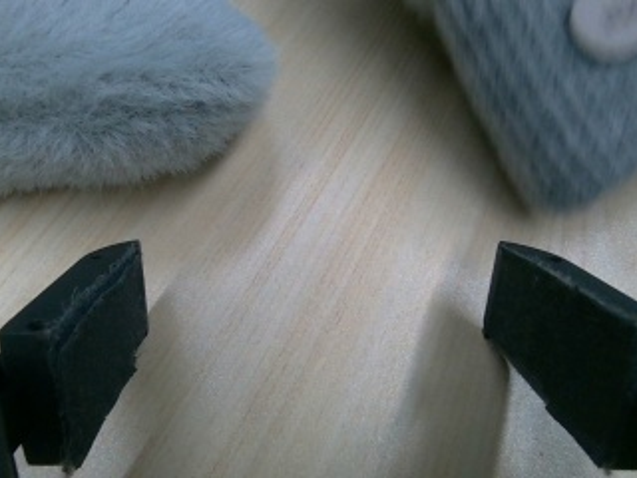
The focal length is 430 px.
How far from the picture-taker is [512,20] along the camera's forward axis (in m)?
0.111

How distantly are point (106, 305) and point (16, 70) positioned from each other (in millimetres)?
58

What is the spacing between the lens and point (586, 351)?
7.2cm

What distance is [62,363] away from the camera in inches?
2.26

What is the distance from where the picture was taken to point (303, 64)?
14.9 centimetres

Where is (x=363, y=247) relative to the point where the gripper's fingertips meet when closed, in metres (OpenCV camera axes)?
(0.013, -0.005, 0.004)

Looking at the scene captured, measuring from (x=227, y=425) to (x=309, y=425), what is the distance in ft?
0.059

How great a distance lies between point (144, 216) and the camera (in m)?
0.116

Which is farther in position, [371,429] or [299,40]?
[299,40]

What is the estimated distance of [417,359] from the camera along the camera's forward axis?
10.5 centimetres

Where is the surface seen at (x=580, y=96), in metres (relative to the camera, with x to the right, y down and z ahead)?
(0.065, -0.036, 0.114)

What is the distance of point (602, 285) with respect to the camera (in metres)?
0.075

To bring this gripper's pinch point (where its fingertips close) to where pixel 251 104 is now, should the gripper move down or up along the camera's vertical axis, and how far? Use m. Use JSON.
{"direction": "up", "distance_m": 0.041}

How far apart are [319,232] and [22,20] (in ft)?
0.278

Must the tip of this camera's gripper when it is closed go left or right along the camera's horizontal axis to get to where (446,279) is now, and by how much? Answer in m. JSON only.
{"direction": "right", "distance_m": 0.034}

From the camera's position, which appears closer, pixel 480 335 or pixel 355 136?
pixel 480 335

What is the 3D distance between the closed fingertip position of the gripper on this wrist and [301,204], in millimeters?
20

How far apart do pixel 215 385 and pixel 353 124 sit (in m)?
0.087

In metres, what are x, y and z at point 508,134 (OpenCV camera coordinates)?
(0.051, -0.028, 0.121)

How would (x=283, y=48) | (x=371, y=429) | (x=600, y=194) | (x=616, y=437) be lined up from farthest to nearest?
(x=283, y=48), (x=600, y=194), (x=371, y=429), (x=616, y=437)

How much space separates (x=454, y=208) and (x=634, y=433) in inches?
2.76

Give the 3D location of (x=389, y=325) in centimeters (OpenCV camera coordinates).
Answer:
(1.7, 2.1, 10.9)

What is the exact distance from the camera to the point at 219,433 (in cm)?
9.3

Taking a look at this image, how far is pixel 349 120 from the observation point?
0.138 meters

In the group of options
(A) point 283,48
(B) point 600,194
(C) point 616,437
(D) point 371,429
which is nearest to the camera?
(C) point 616,437

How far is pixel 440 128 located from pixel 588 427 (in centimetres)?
9.3
